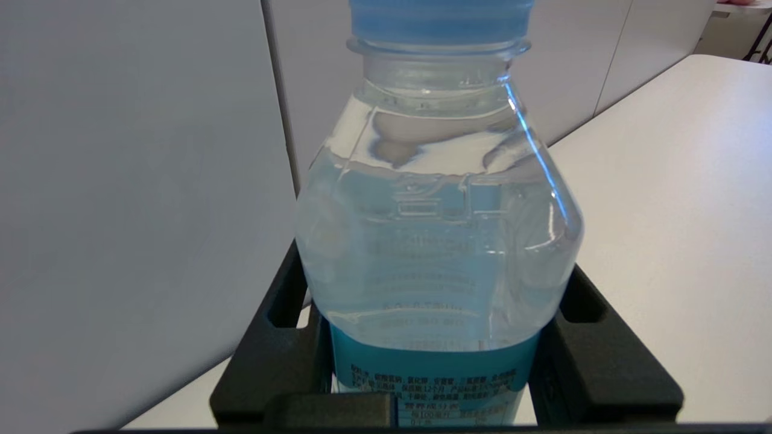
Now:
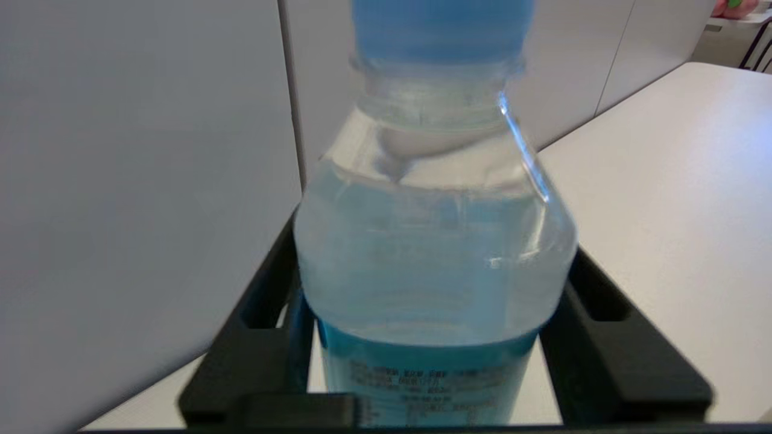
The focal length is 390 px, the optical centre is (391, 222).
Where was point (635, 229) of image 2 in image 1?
[632, 233]
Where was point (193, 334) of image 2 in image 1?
[197, 348]
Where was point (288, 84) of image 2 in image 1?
[282, 107]
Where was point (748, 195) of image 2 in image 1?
[748, 195]
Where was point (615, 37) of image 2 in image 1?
[615, 35]
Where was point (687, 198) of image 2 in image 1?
[686, 199]
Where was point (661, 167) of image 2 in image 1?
[661, 167]
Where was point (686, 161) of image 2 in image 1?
[686, 160]
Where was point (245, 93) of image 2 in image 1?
[240, 120]
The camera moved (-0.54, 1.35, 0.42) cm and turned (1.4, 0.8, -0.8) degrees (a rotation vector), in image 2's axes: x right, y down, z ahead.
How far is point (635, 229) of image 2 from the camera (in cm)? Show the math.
Match in image 1: (632, 233)
Lens distortion: small
With the camera's turn undone = (632, 233) rotated by (-1.4, -0.8, 0.8) degrees = (625, 246)
Shift in y = 246 − 229 = 17 px
Pixels from centre = 246 − 222 = 24 px
Depth = (focal length × move down − pixels from centre × move ahead) / shift = (390 × 1.35 − 24 × 0.42) / 17 = (526.5 − 10.08) / 17 = 516.42 / 17 = 30.4 cm
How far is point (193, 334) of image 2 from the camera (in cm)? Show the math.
Match in image 1: (197, 348)
Lens distortion: small
With the camera's turn undone = (197, 348) rotated by (-1.4, -0.8, 0.8) degrees = (187, 357)
Shift in y = 357 − 334 = 23 px
Pixels from centre = 357 − 222 = 135 px
Depth = (focal length × move down − pixels from centre × move ahead) / shift = (390 × 1.35 − 135 × 0.42) / 23 = (526.5 − 56.7) / 23 = 469.8 / 23 = 20.4 cm
